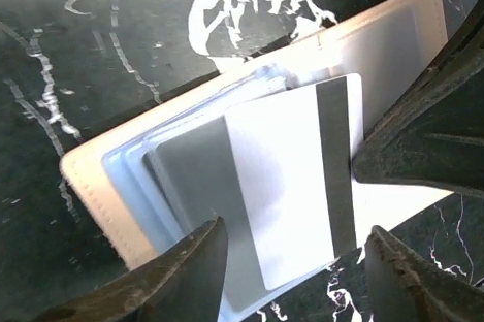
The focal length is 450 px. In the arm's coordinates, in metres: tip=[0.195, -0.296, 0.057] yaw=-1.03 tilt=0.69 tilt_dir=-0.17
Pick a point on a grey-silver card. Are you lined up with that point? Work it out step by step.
Grey-silver card: pixel (289, 189)
Going straight down, the gripper lands at: (256, 198)
Error right in the picture: about 0.014 m
Error up in the picture: about 0.001 m
Picture right, in the arm's axes = (cos(yaw), sin(yaw)) = (cos(-1.03), sin(-1.03)) = (0.515, -0.857)
Picture up, in the arm's axes = (-sin(yaw), cos(yaw)) = (0.857, 0.515)
Move = error right * picture right + error up * picture up = 0.014 * (0.515, -0.857) + 0.001 * (0.857, 0.515) = (0.008, -0.011) m
New position = tip + move = (0.195, -0.296) + (0.008, -0.011) = (0.203, -0.307) m
Length of the move = sqrt(0.008^2 + (-0.011)^2) = 0.014 m
Lined up (within 0.02 m)? 0.014 < 0.02, so yes
